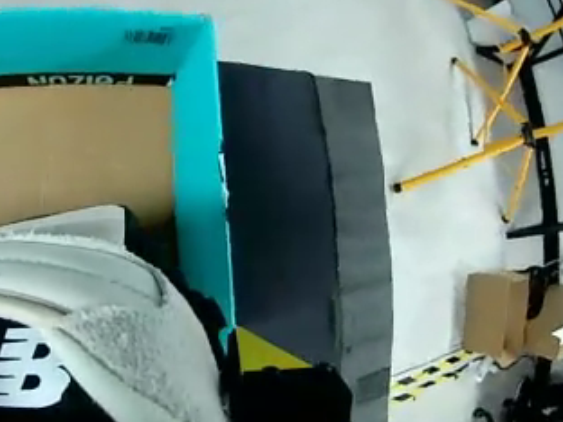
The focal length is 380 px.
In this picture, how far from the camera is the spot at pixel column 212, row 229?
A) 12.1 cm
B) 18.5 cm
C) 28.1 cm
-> C
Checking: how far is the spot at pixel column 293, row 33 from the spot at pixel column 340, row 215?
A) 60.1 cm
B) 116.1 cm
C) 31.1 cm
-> B
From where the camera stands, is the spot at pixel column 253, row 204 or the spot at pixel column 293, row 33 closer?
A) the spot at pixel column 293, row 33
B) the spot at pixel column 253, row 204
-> B
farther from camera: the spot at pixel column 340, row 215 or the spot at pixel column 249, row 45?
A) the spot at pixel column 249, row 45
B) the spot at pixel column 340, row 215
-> A
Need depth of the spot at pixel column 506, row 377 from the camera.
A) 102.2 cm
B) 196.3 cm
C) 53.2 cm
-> B
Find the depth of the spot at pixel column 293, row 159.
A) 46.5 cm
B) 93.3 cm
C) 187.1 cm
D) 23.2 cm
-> A
